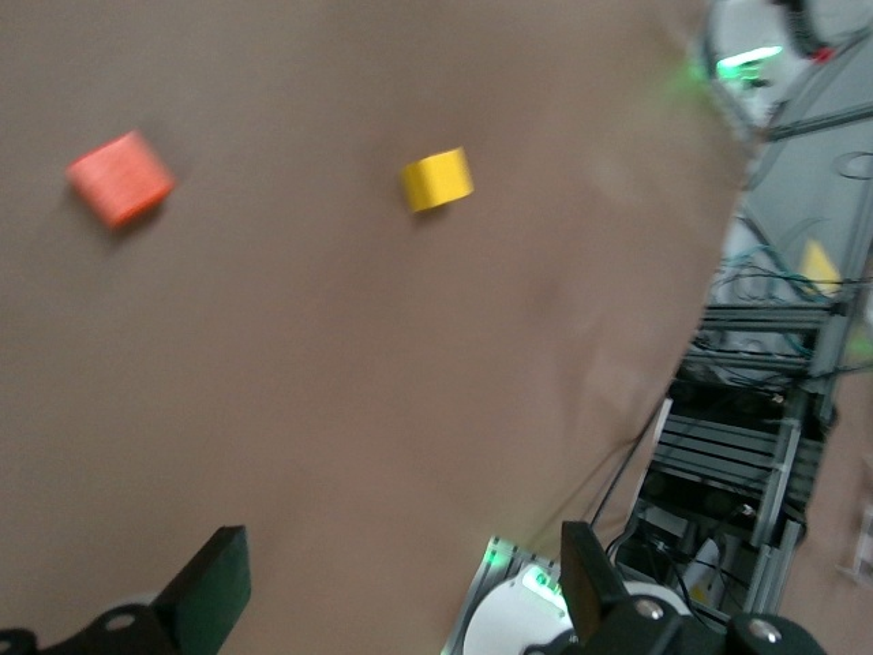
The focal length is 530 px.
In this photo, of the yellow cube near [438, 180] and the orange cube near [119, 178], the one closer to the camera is the orange cube.
